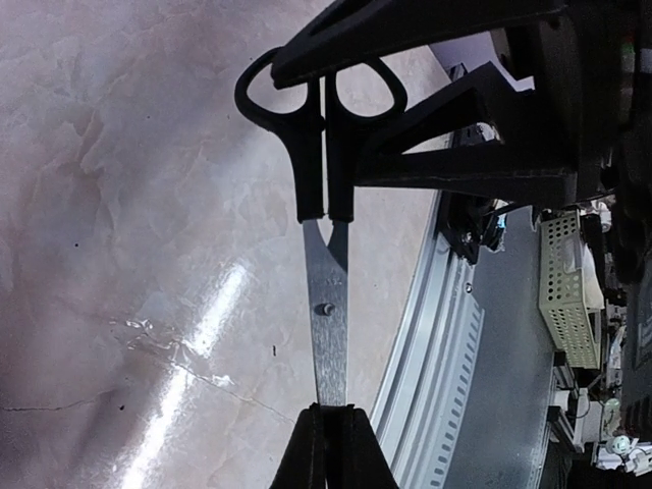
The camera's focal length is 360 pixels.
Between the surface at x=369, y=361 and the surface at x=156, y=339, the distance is 13 cm.
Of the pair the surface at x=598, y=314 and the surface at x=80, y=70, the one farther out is the surface at x=598, y=314.
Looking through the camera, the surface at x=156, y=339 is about 13 cm away.
